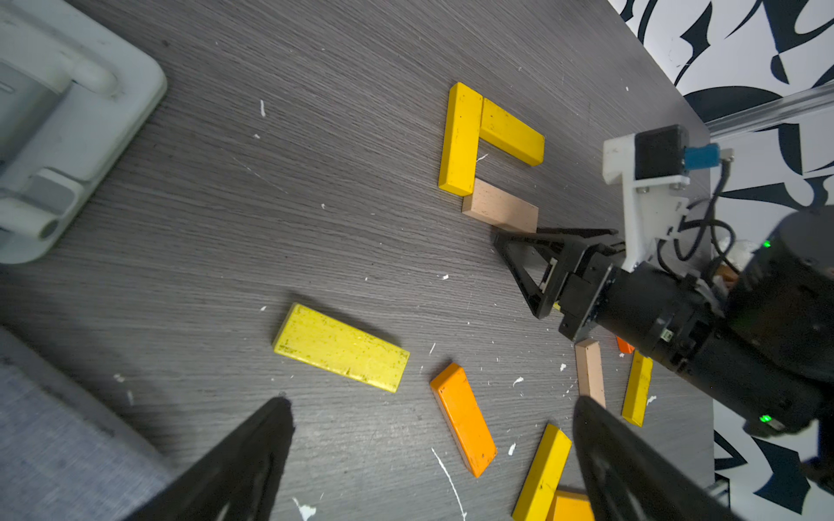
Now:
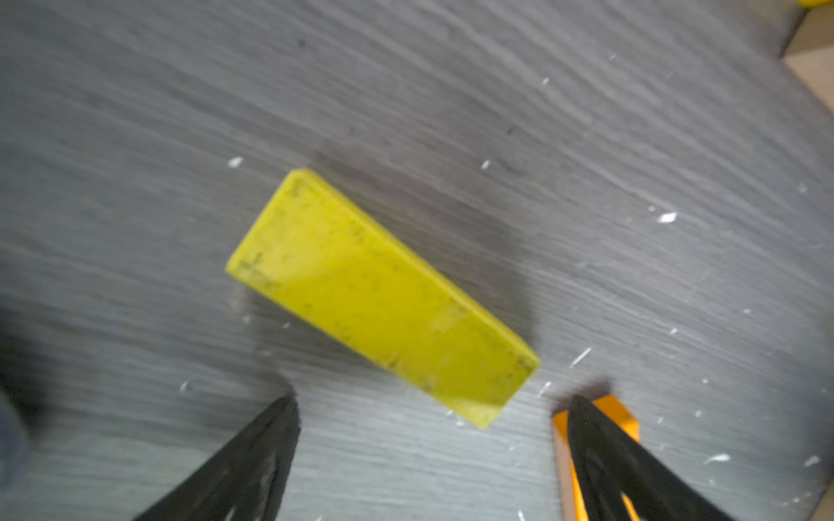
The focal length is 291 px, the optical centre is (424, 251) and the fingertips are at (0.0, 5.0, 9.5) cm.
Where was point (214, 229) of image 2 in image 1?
[255, 340]
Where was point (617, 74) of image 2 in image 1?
[406, 233]
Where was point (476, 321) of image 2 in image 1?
[378, 342]
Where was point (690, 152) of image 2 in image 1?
[444, 251]
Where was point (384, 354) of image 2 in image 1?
[343, 368]
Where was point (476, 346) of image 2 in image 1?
[381, 352]
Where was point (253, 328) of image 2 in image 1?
[276, 383]
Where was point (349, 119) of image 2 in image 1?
[308, 278]
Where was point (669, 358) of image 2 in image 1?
[472, 336]
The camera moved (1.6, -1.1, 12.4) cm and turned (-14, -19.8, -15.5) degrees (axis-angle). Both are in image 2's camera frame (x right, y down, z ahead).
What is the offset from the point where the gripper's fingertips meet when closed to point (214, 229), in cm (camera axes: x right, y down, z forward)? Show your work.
Match in image 1: (255, 340)
Lens distortion: small
Without the rotation = (255, 340) rotated by (14, 19.8, 15.5) degrees = (367, 232)
Parallax in x = 367 - 214 = 153 px
Pixels from centre = 367 - 424 = -57 px
Depth = (focal length * move right - pixels from centre * move ahead) / parallax = (291 * 1.6 - (-57) * 12.4) / 153 = (465.6 - (-706.8)) / 153 = 1172.4 / 153 = 7.7 cm
Right of the camera = (x - centre x) * depth / focal length = (214 - 424) * 7.7 / 291 = -5.6 cm
Down from the camera = (y - centre y) * depth / focal length = (229 - 251) * 7.7 / 291 = -0.6 cm
From the fingertips = (right, down, depth) - fingertips = (-5.6, -0.6, 7.7) - (0.0, 5.0, 9.5) = (-5.6, -5.6, -1.8) cm
Between the fingers? no
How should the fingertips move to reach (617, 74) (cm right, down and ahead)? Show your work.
Match in image 1: (406, 233)
Lens distortion: small, but non-square pixels can throw off triangulation
Depth by eye ~ 8.6 cm
Right of the camera ~ 5.7 cm
Down from the camera ~ -4.9 cm
From the fingertips = (right, down, depth) - fingertips = (5.7, -4.9, 8.6) - (0.0, 5.0, 9.5) = (5.7, -9.9, -0.9) cm
Between the fingers? no
